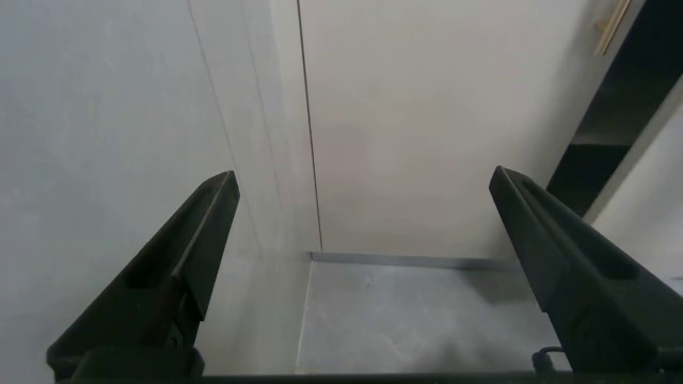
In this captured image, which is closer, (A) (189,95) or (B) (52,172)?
(B) (52,172)

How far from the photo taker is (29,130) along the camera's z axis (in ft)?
0.440

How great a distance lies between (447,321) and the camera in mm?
736

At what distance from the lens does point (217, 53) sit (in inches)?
11.10

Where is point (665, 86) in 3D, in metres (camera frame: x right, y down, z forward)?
(0.431, -0.144, 0.452)

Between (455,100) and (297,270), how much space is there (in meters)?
0.403

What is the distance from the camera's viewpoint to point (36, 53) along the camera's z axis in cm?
13.6

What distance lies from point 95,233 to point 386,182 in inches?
18.41

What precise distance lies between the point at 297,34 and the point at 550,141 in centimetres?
40.1

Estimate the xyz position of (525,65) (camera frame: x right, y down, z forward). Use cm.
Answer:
(23.9, -16.8, 44.3)

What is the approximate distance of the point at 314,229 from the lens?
68.7 centimetres

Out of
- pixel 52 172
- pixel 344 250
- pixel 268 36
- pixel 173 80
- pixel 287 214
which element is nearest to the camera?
pixel 52 172

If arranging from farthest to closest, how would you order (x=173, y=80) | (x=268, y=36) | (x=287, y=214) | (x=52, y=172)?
(x=287, y=214)
(x=268, y=36)
(x=173, y=80)
(x=52, y=172)

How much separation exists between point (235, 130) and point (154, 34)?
12.9cm

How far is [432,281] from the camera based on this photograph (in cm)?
80.2

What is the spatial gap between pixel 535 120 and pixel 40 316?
56.2cm

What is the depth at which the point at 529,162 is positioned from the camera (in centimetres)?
54.9

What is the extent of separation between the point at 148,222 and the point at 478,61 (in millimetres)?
419

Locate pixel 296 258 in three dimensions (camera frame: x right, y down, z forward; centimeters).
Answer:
(-8.0, 11.6, 63.9)

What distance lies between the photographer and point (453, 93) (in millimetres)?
474

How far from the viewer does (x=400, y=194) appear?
0.608m

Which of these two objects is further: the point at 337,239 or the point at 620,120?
the point at 337,239

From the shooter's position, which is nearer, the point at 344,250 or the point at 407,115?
the point at 407,115
